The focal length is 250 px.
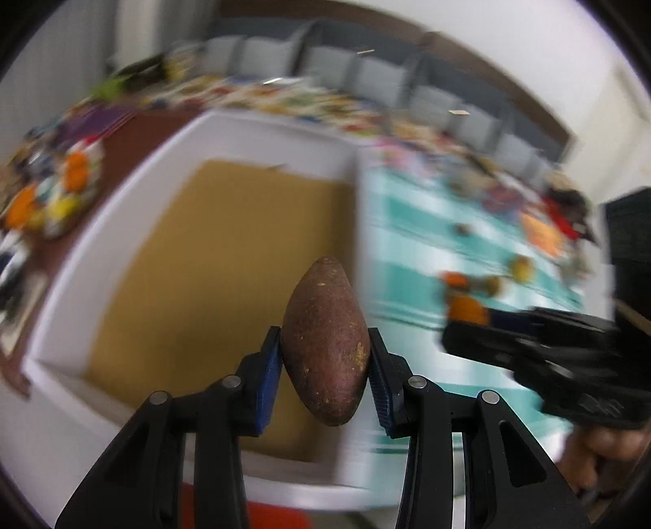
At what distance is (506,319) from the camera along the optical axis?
0.134 meters

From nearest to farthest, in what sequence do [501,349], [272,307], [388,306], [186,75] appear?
1. [501,349]
2. [272,307]
3. [388,306]
4. [186,75]

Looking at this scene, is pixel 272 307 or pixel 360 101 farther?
pixel 360 101

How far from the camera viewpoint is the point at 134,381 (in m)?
0.205

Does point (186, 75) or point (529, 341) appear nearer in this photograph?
point (529, 341)

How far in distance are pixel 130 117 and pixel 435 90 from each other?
140.6cm

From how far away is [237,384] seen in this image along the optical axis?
0.242ft

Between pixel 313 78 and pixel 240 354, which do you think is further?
pixel 313 78

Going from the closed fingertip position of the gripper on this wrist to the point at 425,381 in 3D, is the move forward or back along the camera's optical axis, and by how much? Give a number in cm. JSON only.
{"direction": "back", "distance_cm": 5.2}

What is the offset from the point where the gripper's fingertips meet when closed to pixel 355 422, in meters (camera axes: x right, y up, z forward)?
(0.026, -0.081, 0.034)

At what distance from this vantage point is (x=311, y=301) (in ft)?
0.376

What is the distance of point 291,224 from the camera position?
385 millimetres

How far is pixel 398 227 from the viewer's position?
447 mm

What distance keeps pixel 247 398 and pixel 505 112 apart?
1.726 metres

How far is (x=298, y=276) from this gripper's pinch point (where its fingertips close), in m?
0.210

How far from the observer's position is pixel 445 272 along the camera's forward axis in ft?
1.357

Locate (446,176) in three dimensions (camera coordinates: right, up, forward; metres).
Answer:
(0.358, 0.267, 0.628)

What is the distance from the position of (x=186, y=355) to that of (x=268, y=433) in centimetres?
12.5

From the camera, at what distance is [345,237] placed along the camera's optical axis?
0.398 m

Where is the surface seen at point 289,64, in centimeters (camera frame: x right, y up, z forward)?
(-17.2, 108.2, 99.6)

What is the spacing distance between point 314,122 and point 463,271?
70.9 centimetres

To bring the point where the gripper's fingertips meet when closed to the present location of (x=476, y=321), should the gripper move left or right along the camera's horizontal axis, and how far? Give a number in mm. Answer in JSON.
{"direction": "right", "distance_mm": 101}

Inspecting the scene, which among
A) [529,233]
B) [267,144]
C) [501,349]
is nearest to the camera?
[501,349]

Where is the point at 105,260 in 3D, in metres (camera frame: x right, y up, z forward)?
(-0.255, 0.010, 0.215)

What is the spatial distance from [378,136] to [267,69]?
732 millimetres

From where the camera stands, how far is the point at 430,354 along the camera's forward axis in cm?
31.8

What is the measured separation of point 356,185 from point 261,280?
224mm
